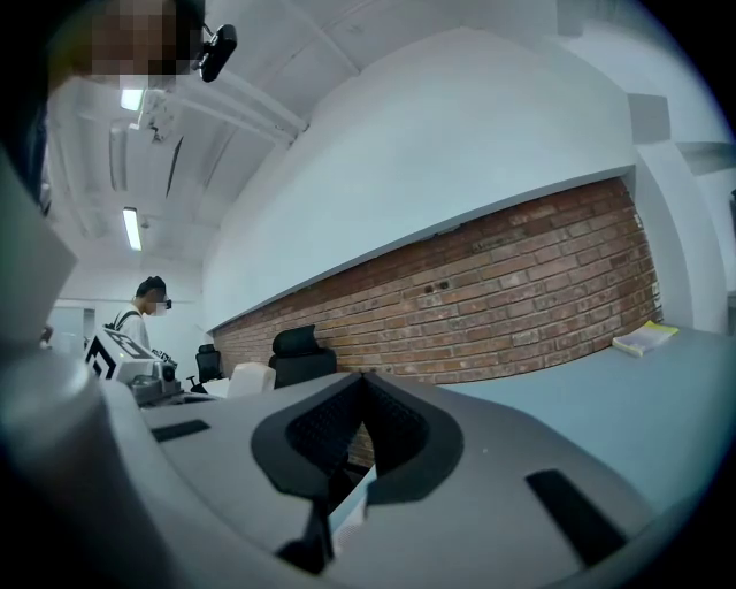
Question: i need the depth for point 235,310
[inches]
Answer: Its depth is about 65.5 inches.

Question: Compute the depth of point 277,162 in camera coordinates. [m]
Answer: The camera is 1.342 meters from point 277,162.

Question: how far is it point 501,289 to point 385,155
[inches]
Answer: Best guess: 32.1 inches.

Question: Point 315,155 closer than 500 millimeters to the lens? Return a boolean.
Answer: False

